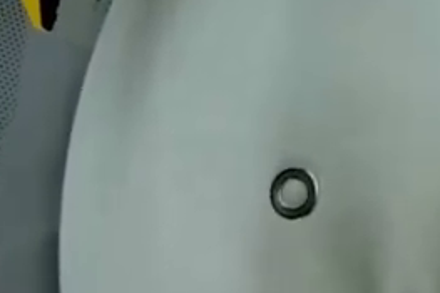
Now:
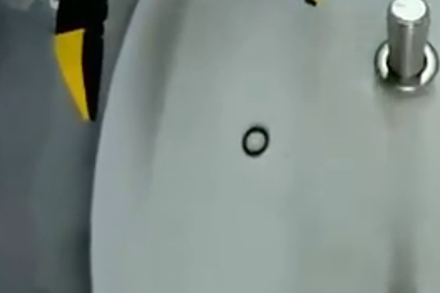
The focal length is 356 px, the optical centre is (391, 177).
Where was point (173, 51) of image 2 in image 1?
[172, 26]
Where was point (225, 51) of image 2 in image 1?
[248, 34]
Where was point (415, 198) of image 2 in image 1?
out of view
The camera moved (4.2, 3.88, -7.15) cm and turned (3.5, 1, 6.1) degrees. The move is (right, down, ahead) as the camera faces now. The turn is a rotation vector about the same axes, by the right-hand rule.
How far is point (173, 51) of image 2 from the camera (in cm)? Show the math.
In image 1: (172, 26)
Lens distortion: too large to triangulate
Depth ≈ 21.5 cm
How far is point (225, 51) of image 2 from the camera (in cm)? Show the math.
In image 1: (248, 34)
Lens distortion: too large to triangulate
Depth ≈ 21.3 cm
